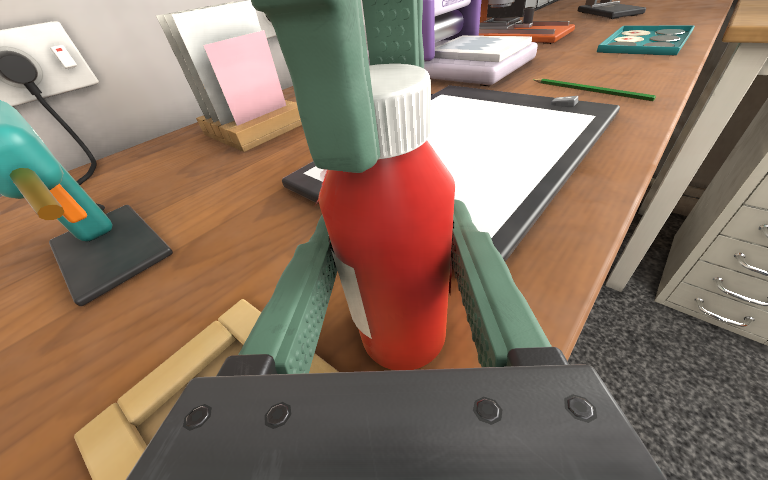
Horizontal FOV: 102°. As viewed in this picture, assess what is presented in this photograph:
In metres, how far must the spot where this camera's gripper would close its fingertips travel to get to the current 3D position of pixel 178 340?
0.159

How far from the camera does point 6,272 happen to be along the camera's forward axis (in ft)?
0.893

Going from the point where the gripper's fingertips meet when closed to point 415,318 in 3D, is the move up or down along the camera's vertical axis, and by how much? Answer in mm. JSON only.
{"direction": "down", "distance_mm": 46}

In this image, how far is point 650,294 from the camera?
3.480ft

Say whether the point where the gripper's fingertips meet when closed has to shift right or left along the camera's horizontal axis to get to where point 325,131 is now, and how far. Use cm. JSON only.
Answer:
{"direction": "left", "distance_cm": 2.0}

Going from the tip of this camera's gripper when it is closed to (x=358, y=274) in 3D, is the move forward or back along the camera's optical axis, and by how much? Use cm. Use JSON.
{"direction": "back", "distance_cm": 4.8}

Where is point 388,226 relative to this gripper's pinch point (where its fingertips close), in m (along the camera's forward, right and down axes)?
(-0.068, -0.004, 0.007)

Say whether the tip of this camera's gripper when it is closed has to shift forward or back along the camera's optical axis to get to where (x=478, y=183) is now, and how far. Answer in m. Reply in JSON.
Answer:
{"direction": "forward", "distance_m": 0.102}

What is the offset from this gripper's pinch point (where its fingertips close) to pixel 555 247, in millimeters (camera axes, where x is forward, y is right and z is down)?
(53, 117, 17)

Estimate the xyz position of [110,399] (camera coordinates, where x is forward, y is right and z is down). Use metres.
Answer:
(0.174, -0.153, 0.089)

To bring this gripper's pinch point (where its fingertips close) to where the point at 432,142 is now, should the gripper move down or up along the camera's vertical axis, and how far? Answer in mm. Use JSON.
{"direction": "up", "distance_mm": 95}

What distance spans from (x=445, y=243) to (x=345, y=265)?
0.129ft

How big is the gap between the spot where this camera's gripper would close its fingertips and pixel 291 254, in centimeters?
11.4

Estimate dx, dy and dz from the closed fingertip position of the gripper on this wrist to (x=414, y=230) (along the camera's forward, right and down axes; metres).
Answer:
(-0.066, 0.005, 0.009)

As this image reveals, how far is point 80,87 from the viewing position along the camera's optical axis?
420mm

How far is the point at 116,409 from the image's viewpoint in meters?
0.161

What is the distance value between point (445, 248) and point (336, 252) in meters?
0.043

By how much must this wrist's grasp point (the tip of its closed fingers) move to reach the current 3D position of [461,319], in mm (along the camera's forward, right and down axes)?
(18, 41, 59)

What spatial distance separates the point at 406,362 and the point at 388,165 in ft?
0.355

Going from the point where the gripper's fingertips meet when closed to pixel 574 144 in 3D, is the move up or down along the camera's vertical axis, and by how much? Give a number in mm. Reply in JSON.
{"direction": "up", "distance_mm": 81}
